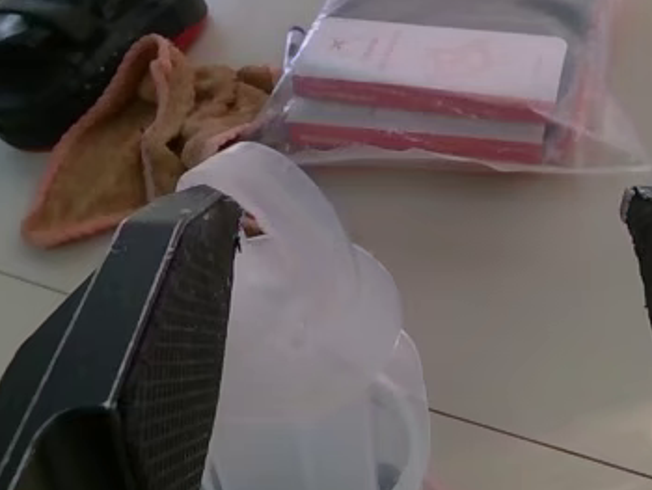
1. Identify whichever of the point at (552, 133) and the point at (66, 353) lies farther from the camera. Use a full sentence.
Of the point at (552, 133) and the point at (66, 353), the one farther from the camera is the point at (552, 133).
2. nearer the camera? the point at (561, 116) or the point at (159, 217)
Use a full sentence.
Of the point at (561, 116) and the point at (159, 217), the shallower in depth is the point at (159, 217).
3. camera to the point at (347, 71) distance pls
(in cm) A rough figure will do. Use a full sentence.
The z-distance from the camera to the point at (347, 71) is 45 centimetres.
